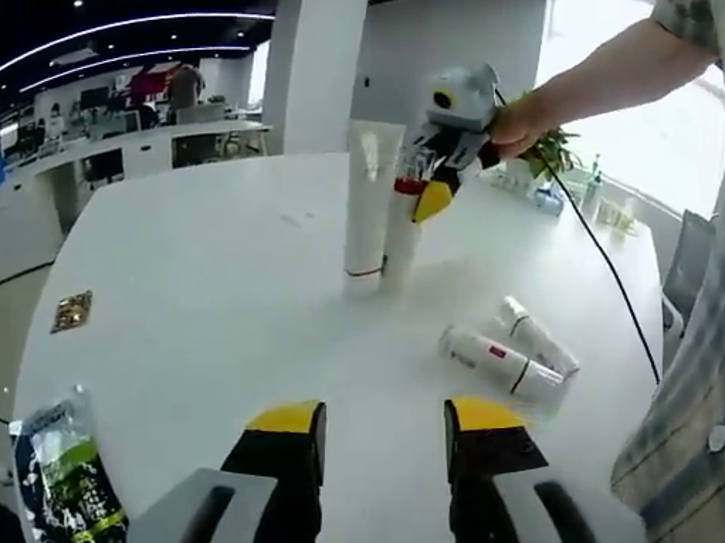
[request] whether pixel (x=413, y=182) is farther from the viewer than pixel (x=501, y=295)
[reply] No.
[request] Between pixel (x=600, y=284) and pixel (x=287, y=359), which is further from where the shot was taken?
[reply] Pixel (x=600, y=284).
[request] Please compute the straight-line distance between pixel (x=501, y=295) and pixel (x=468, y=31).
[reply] ~2.916m.
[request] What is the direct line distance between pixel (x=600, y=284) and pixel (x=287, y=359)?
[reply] ~0.539m.
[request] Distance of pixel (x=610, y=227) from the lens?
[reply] ~0.810m.
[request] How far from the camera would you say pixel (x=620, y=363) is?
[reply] ~0.253m.
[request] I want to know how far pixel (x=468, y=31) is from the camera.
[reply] ~2.004m.
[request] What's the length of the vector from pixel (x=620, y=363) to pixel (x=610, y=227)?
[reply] ~0.857m.
